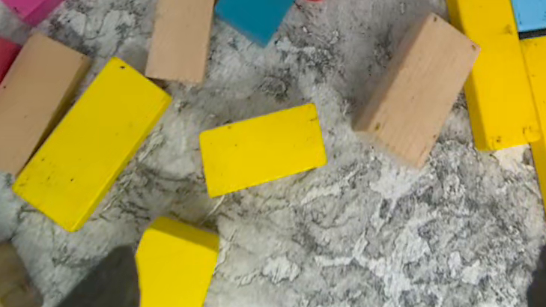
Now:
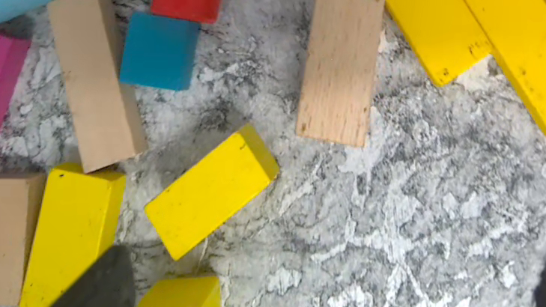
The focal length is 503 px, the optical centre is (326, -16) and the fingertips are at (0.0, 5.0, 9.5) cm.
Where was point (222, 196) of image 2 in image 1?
[276, 157]
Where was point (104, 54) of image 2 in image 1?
out of view
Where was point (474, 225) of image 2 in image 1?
[469, 292]
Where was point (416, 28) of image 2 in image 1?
[485, 91]
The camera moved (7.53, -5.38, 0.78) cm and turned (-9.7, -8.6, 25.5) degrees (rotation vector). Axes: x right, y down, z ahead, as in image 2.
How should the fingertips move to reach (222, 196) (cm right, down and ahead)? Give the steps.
Match in image 1: (276, 157)
Lens distortion: small
Without the rotation = (276, 157) rotated by (9.7, 8.6, -25.5) degrees = (408, 58)
Parallax in x = 408 - 222 = 186 px
Pixels from centre = 408 - 326 = 82 px
Depth = (focal length × move right - pixels from centre × move ahead) / parallax = (503 × 7.53 - 82 × 0.78) / 186 = (3787.59 - 63.96) / 186 = 3723.63 / 186 = 20.0 cm
Right of the camera ≈ -4.2 cm
Down from the camera ≈ 8.0 cm
From the fingertips = (right, down, depth) - fingertips = (-4.2, 8.0, 20.0) - (0.0, 5.0, 9.5) = (-4.2, 3.0, 10.5) cm
If I closed now, would that point be between the fingertips? no
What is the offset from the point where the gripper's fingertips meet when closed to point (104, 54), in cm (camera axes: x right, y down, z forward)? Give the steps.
Match in image 1: out of view, so can't triangulate
Depth ≈ 22.4 cm
Right of the camera ≈ -9.9 cm
Down from the camera ≈ 2.9 cm
From the fingertips = (right, down, depth) - fingertips = (-9.9, 2.9, 22.4) - (0.0, 5.0, 9.5) = (-9.9, -2.1, 12.9) cm
If I closed now, would that point be between the fingertips? no
